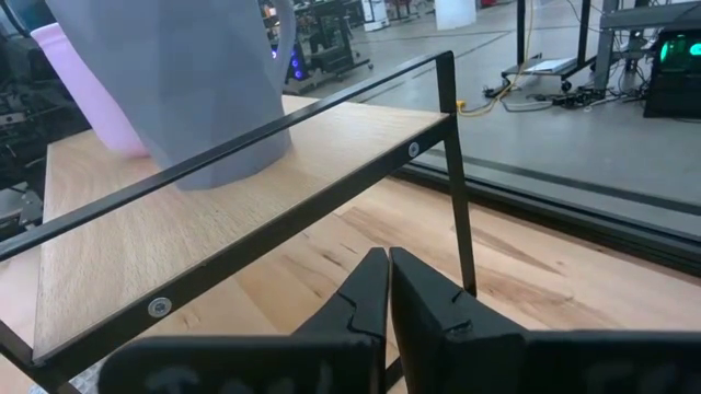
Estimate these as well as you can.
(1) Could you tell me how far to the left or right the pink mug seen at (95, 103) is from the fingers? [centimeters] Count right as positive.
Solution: -18.3
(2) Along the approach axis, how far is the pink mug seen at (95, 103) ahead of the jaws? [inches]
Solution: 5.8
